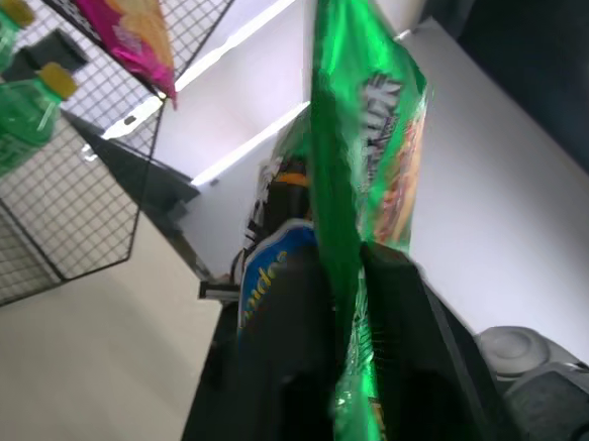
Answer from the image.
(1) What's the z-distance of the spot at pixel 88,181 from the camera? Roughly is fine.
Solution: Depth: 65 centimetres.
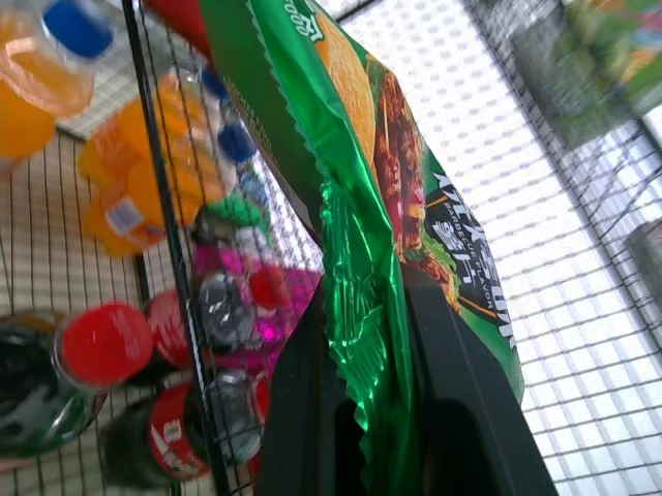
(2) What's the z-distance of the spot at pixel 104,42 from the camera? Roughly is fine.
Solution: Depth: 22 centimetres.
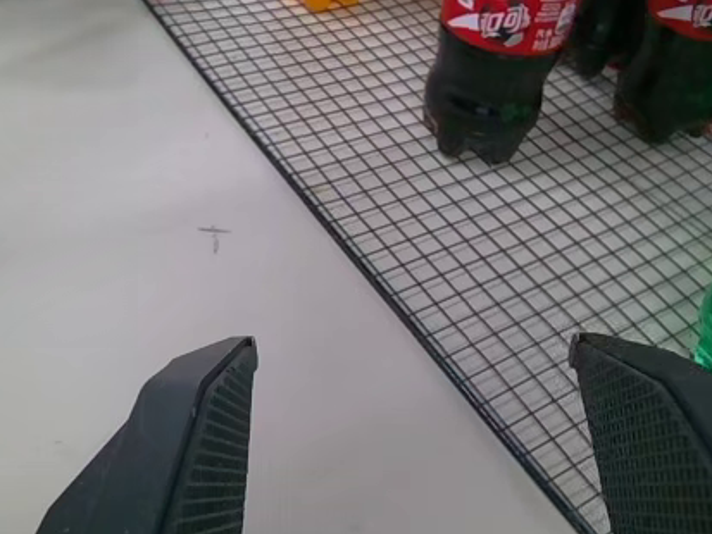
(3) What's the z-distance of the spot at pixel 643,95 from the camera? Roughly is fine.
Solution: Depth: 38 centimetres.
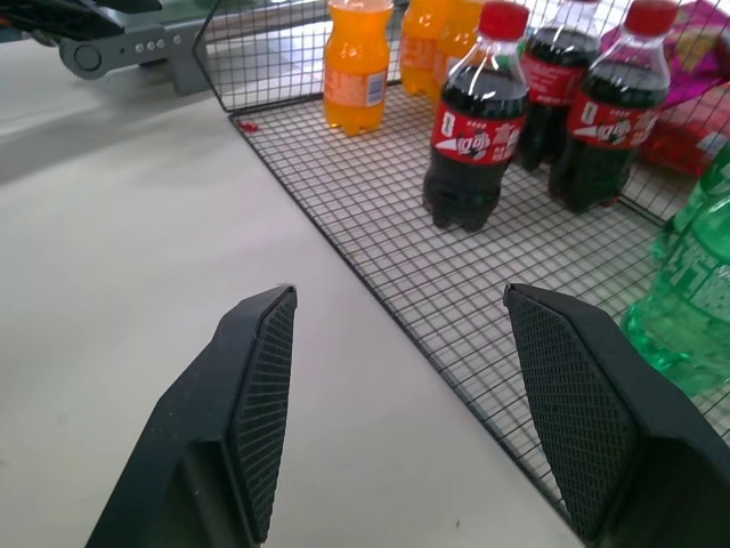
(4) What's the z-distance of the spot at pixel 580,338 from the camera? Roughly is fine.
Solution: Depth: 7 centimetres.
